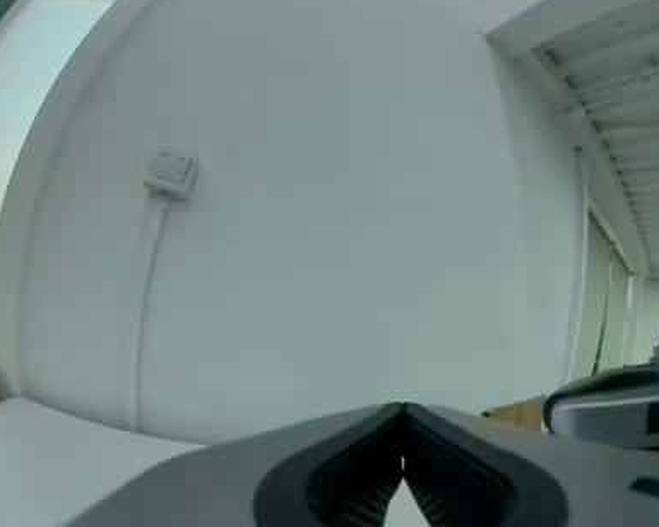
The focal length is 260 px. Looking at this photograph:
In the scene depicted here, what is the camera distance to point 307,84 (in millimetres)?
585

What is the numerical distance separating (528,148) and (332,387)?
1254 mm

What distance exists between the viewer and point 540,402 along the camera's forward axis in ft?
2.854

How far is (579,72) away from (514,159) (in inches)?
36.53

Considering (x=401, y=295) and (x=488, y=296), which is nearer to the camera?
(x=401, y=295)

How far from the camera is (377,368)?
0.624 meters

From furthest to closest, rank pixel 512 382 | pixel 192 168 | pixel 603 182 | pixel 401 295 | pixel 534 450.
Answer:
1. pixel 603 182
2. pixel 512 382
3. pixel 401 295
4. pixel 192 168
5. pixel 534 450

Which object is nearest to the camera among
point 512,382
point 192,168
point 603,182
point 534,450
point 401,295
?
point 534,450

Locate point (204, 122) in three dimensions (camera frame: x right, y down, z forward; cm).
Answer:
(-27.2, -29.1, 51.4)

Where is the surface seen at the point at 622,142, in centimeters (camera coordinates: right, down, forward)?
(202.0, -96.4, 101.7)

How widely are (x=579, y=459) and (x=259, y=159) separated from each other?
622 mm

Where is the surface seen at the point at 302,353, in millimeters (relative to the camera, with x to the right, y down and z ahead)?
(-66, 198, 567)

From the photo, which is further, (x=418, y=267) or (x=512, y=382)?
(x=512, y=382)

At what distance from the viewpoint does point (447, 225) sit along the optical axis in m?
0.714

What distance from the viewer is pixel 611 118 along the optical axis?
0.938 meters

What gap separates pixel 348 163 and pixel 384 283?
31.0 centimetres

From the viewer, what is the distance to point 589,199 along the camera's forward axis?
1.402 m

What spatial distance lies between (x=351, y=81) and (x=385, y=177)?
0.280 metres

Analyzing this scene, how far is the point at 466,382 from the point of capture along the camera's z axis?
28.75 inches

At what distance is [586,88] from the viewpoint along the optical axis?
897 mm

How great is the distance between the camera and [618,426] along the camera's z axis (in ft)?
0.217

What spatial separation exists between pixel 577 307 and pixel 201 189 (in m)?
1.771

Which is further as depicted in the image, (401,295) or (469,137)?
(469,137)
